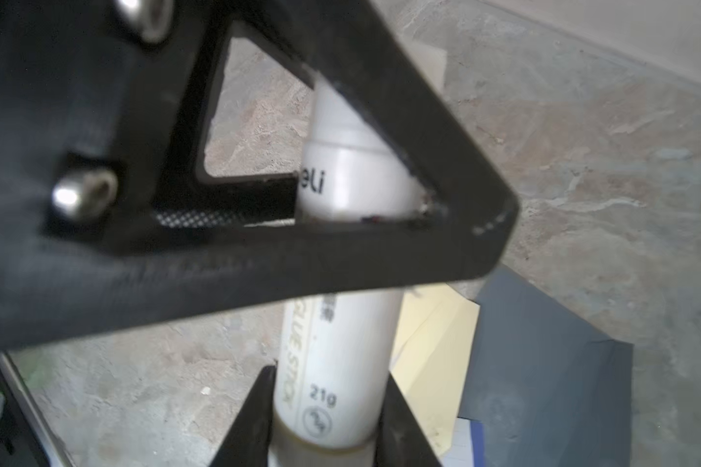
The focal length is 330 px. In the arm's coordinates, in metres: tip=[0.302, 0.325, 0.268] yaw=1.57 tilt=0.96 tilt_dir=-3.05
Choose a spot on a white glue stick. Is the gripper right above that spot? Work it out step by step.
White glue stick: pixel (338, 331)
Going straight down, the gripper lands at: (312, 385)
Error right in the image ≈ 0.011 m
Error up in the image ≈ 0.008 m
Image right, in the arm's axes = (cos(yaw), sin(yaw)) = (cos(1.57), sin(1.57)) = (0.001, 1.000)
Image up, in the arm's axes = (-sin(yaw), cos(yaw)) = (-1.000, 0.001)
Move = error right × image right + error up × image up = 0.011 × (0.001, 1.000) + 0.008 × (-1.000, 0.001) = (-0.008, 0.011) m
Goal = tip + move = (0.302, 0.325) + (-0.008, 0.011) = (0.294, 0.336) m
Distance to move = √((-0.008)² + 0.011²) = 0.014 m
Lined up (within 0.02 m)? 0.014 < 0.02, so yes
